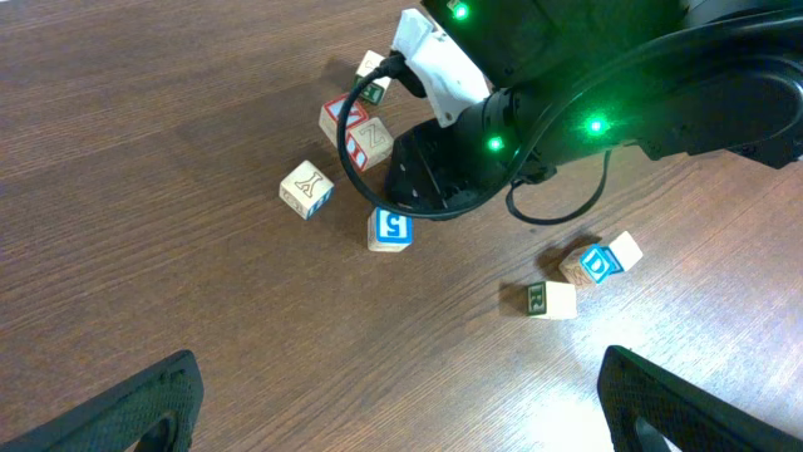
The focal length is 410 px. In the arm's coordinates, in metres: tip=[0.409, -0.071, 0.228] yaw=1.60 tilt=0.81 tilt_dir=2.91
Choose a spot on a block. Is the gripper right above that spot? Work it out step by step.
Block: pixel (305, 187)
Where the gripper would land: (319, 363)
Offset right in the picture ≈ -0.022 m
Offset up in the picture ≈ 0.130 m
Picture right, in the arm's axes = (cos(yaw), sin(yaw)) = (cos(1.60), sin(1.60)) = (-0.029, 1.000)
Picture up, in the arm's axes = (-sin(yaw), cos(yaw)) = (-1.000, -0.029)
Move = offset right * picture right + offset up * picture up = -0.022 * (-0.029, 1.000) + 0.130 * (-1.000, -0.029) = (-0.129, -0.026) m
New position = tip + move = (0.409, -0.071) + (-0.129, -0.026) = (0.280, -0.097) m
Distance to move = sqrt((-0.129)^2 + (-0.026)^2) = 0.132 m
Lined up (within 0.02 m)? 0.132 >= 0.02, so no
